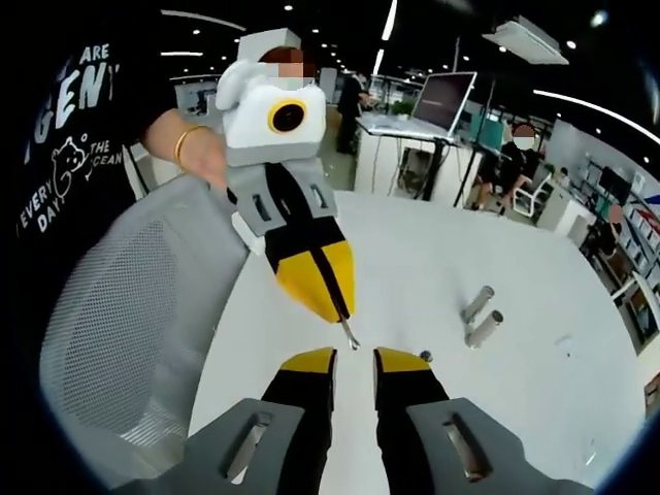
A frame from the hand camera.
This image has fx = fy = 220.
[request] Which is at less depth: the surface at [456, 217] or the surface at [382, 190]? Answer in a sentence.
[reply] Looking at the surface at [456, 217] and the surface at [382, 190], what sits nearer the lens is the surface at [456, 217].
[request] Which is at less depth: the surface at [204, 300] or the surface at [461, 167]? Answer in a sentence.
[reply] Looking at the surface at [204, 300] and the surface at [461, 167], what sits nearer the lens is the surface at [204, 300].
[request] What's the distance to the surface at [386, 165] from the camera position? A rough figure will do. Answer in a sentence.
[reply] The photo places the surface at [386, 165] at a depth of 1.9 m.
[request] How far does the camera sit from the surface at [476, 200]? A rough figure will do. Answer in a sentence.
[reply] The distance from the camera to the surface at [476, 200] is 2.0 m.
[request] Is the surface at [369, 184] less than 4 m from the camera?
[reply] yes
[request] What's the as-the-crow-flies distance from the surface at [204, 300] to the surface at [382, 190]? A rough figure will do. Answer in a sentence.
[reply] Between the surface at [204, 300] and the surface at [382, 190], the distance is 2.0 m.
